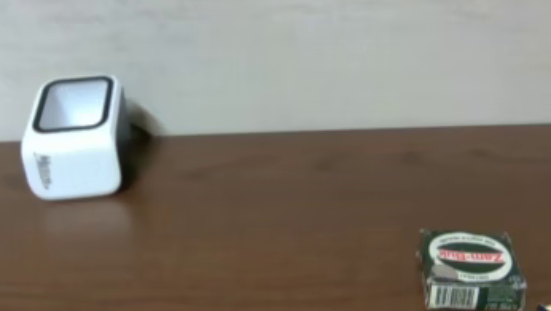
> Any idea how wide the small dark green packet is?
6 cm
